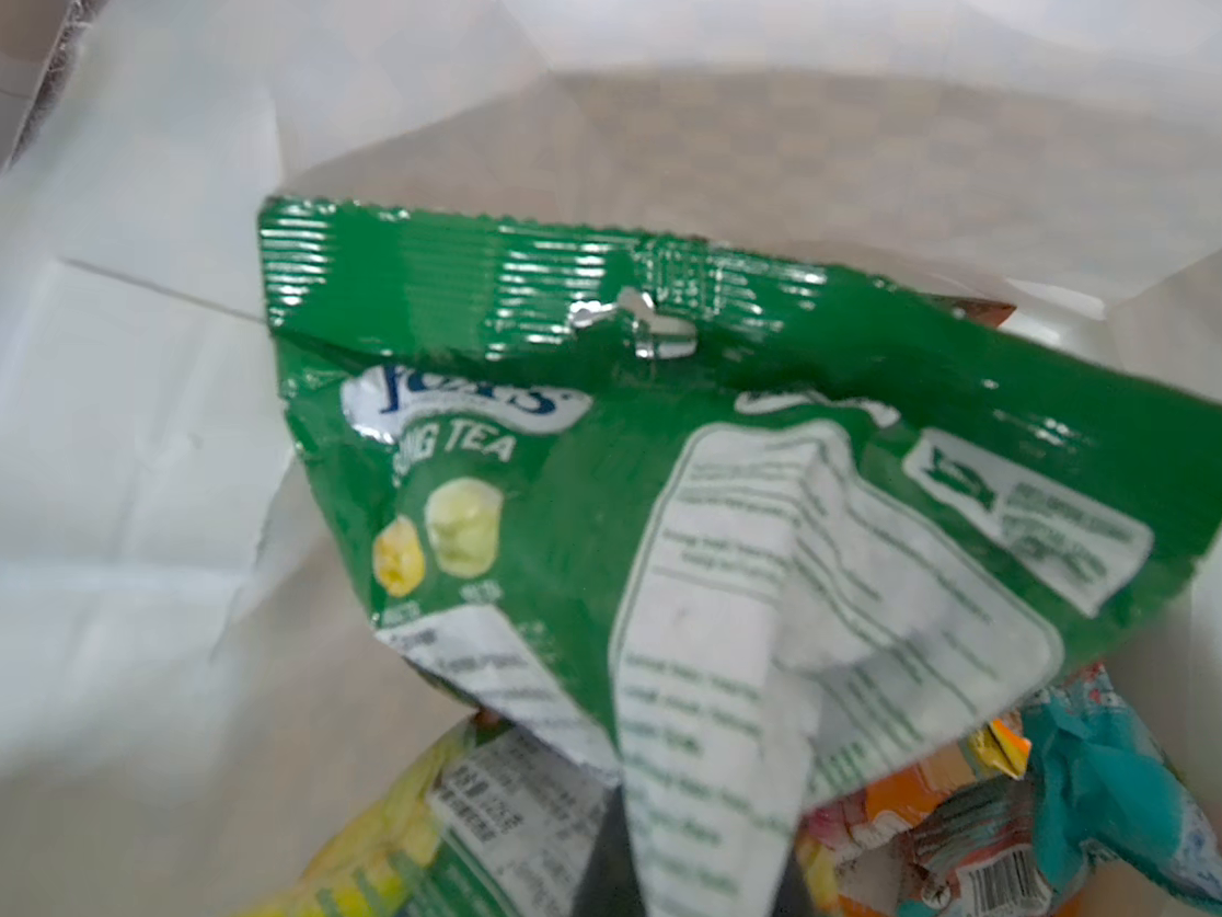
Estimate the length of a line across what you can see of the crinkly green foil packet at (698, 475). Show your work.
True span ≈ 9.1 cm
Endpoints: (434, 213), (960, 734)
Span in pixels = √((960 - 434)² + (734 - 213)²) = 740 px
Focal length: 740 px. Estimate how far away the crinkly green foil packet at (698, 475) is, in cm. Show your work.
Depth = focal length × true span / span in pixels = 740 × 9.1 / 740 = 9.1 cm
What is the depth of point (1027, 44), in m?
0.117
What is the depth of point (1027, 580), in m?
0.082
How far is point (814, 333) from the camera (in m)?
0.093
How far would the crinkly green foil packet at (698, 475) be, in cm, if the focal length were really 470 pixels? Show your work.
Depth = focal length × true span / span in pixels = 470 × 9.1 / 740 = 5.8 cm
